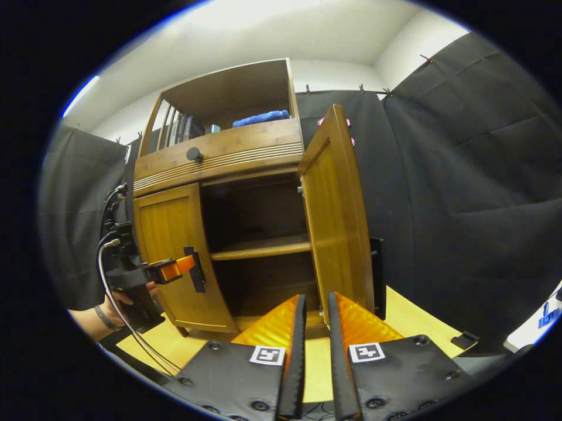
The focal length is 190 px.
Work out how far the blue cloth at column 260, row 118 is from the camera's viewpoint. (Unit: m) Close to 0.506 m.
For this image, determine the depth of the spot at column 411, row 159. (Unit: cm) It's 87.0 cm away.
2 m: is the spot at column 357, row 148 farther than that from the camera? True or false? False.
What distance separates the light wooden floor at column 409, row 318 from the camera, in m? 0.440 m, roughly.
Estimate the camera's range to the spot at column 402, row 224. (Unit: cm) About 92.1 cm.
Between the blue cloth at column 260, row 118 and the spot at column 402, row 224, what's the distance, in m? The distance is about 0.970 m.
